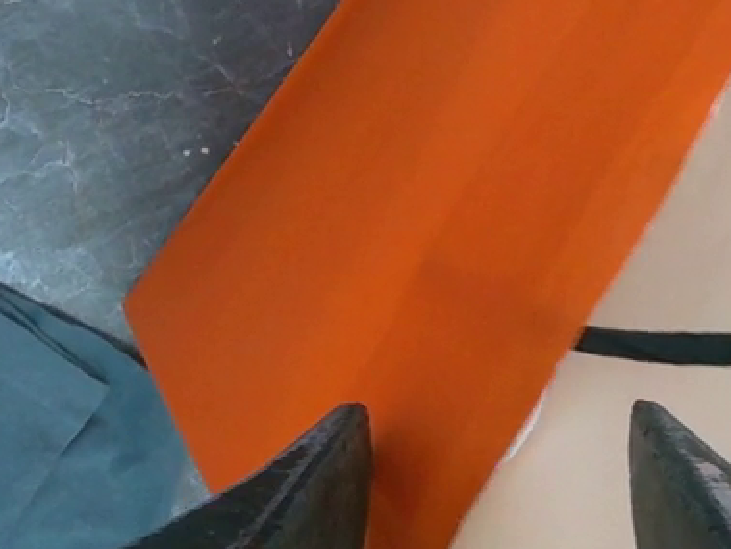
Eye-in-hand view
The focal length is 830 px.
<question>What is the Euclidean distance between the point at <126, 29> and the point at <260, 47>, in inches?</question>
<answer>2.1 in</answer>
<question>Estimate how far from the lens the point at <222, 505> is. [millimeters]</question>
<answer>100 mm</answer>
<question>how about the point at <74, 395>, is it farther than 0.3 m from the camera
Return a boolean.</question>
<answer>True</answer>
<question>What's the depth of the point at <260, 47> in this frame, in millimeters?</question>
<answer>368 mm</answer>
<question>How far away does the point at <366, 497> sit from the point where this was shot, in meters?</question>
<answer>0.135 m</answer>
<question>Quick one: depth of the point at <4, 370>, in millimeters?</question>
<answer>351 mm</answer>
